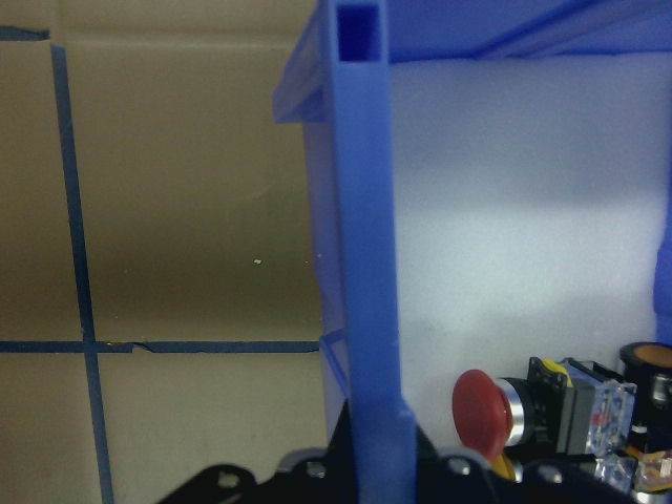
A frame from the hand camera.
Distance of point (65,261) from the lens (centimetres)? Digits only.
36.9

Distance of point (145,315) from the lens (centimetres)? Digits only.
37.9

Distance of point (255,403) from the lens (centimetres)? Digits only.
39.7

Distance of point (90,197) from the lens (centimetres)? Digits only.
35.9

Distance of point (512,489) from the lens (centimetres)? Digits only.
10.8

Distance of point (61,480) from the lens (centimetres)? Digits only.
41.5

